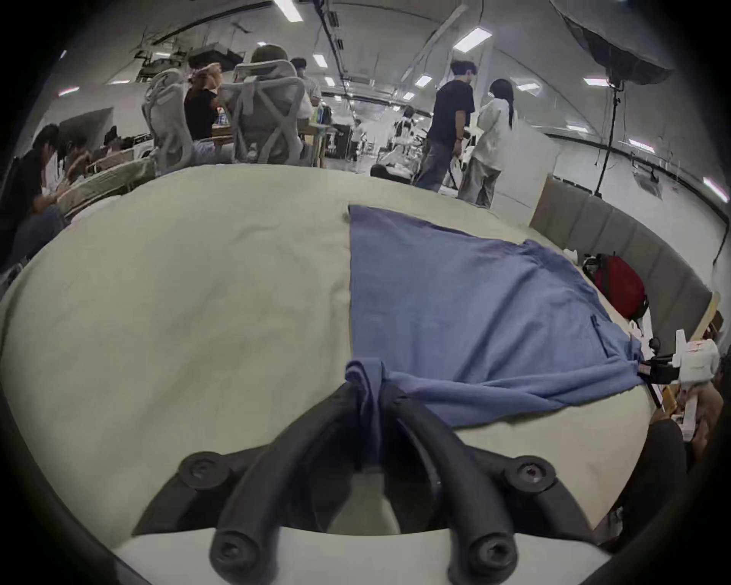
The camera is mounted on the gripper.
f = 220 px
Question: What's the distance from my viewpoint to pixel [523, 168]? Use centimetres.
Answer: Pixel [523, 168] sits about 231.3 cm away.

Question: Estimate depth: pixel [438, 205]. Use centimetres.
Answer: It's roughly 65.2 cm from the lens.

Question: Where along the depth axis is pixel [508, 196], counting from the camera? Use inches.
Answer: Approximately 103.6 in.

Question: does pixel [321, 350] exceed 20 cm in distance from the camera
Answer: no

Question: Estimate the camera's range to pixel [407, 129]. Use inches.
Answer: The camera is 113.4 in from pixel [407, 129].

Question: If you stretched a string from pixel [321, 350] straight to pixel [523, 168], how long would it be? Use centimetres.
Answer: About 372.3 cm.

